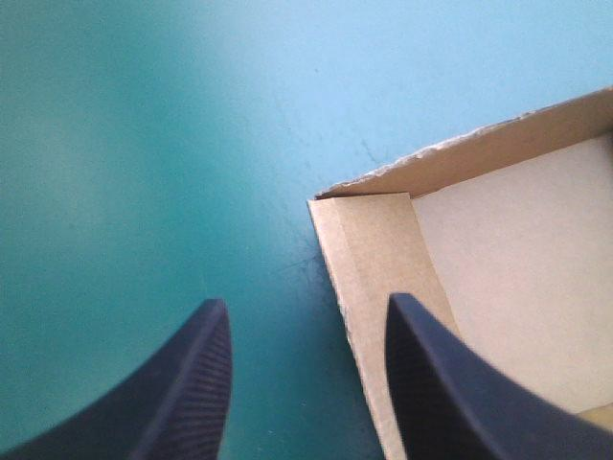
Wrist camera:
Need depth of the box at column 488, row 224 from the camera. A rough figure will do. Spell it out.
thirteen inches
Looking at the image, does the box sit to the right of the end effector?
yep
